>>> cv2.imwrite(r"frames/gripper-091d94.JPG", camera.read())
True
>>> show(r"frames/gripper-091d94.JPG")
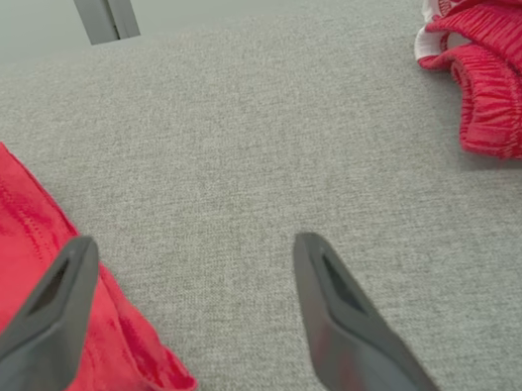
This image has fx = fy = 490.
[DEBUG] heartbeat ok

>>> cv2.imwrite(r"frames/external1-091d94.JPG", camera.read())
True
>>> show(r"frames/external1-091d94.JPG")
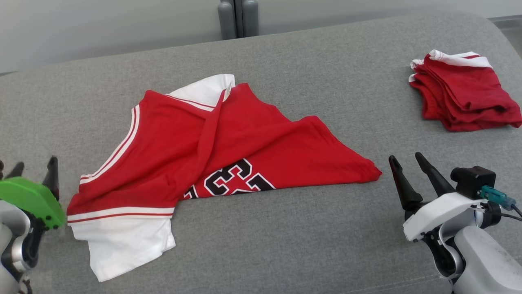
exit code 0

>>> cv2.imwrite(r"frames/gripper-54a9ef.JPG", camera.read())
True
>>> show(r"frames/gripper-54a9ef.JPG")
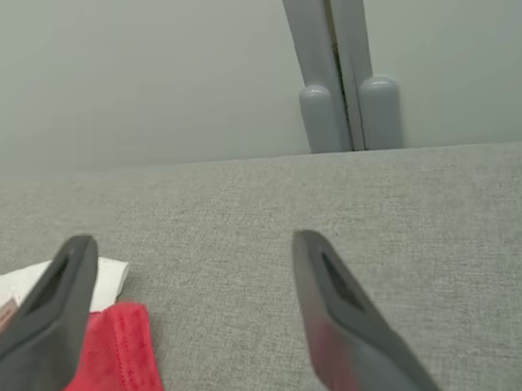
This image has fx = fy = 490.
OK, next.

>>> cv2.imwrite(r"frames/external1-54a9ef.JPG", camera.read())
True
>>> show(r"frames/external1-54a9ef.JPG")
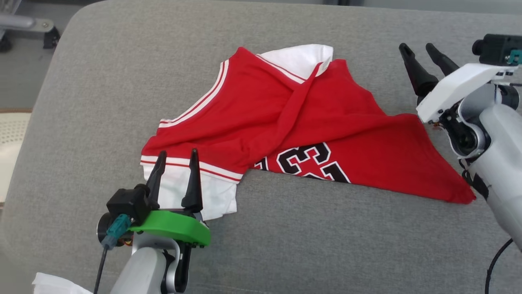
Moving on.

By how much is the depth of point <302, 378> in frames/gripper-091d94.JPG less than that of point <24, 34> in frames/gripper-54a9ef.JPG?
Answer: 46.1 cm
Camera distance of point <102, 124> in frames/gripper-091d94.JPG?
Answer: Approx. 27.8 cm
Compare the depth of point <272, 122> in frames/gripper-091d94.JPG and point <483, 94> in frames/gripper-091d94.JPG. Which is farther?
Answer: Point <272, 122> in frames/gripper-091d94.JPG
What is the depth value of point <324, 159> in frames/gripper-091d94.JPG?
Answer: Approx. 23.1 cm
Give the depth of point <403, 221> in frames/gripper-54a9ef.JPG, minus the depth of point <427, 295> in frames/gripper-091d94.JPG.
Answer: 8.9 cm
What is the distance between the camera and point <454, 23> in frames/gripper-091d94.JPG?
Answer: Approx. 24.5 cm
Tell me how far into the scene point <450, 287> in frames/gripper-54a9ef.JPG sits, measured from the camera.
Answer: Approx. 22.8 cm
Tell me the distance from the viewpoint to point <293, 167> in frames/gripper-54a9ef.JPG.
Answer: Approx. 33.4 cm
